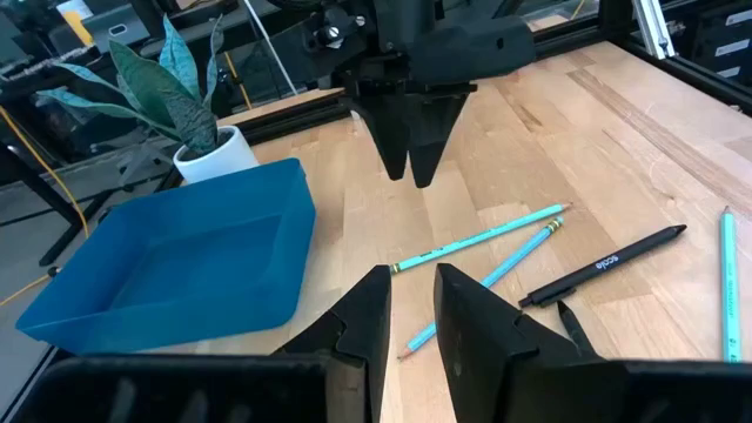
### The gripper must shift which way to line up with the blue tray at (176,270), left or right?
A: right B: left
B

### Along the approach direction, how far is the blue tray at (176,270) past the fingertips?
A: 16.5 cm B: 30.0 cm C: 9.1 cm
B

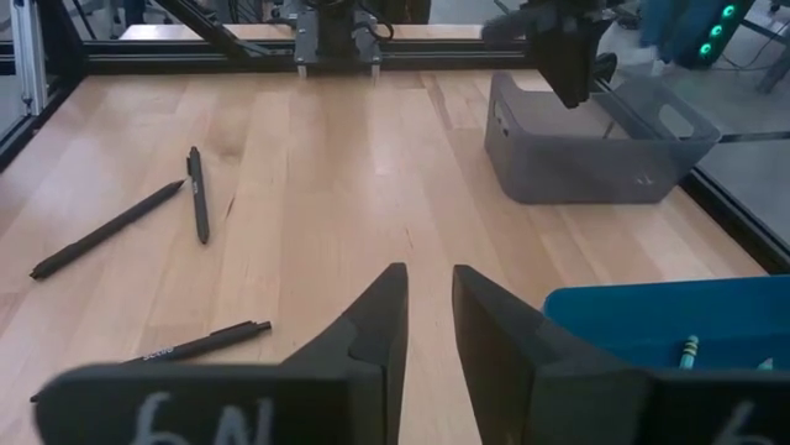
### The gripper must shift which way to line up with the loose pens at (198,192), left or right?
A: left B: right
A

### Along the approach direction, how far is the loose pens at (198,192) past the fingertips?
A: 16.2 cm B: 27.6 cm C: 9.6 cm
B

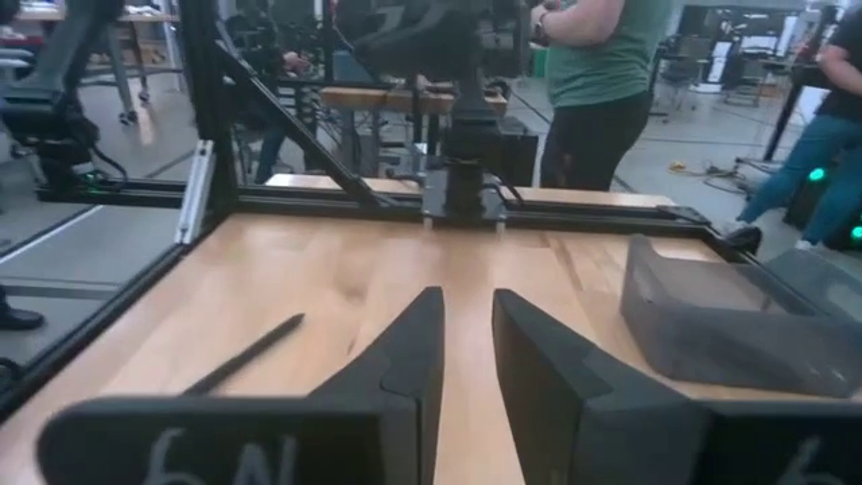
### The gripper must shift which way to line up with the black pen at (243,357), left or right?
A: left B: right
A

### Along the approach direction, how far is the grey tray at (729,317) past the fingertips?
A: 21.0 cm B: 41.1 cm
A

